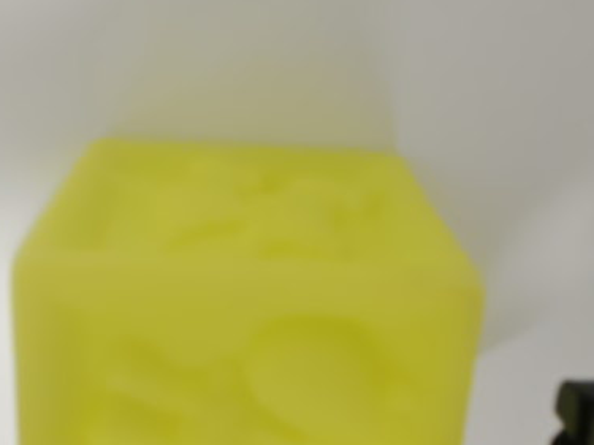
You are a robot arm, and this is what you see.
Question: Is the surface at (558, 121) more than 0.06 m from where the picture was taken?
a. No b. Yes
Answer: b

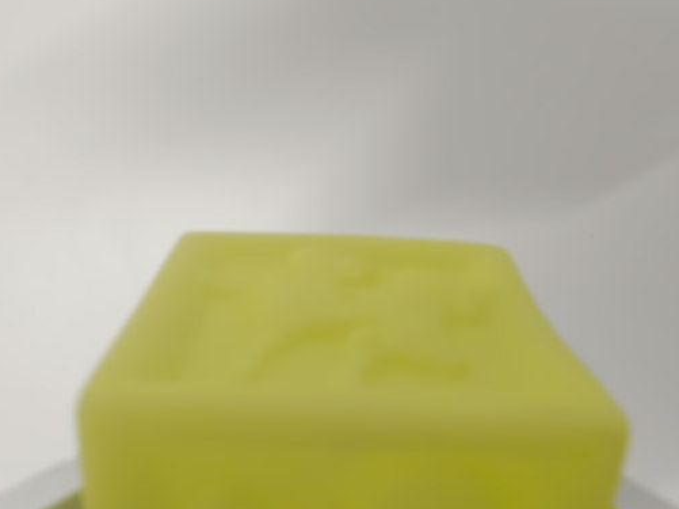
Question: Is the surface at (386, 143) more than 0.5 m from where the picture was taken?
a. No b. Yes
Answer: a

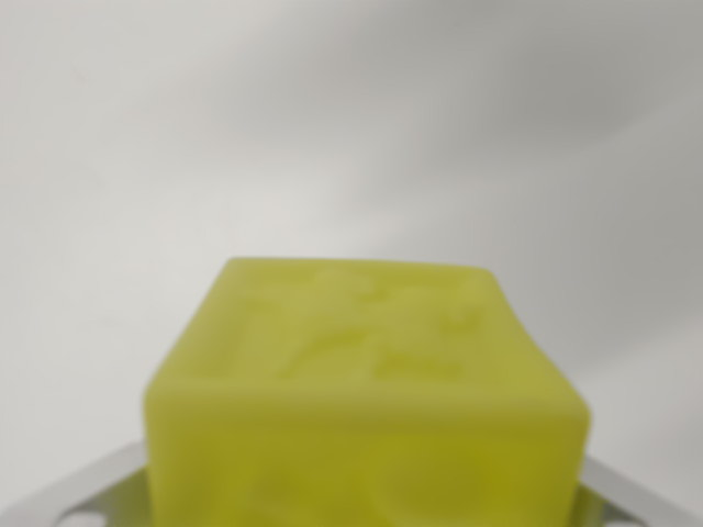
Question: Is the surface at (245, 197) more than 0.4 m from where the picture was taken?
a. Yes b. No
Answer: b

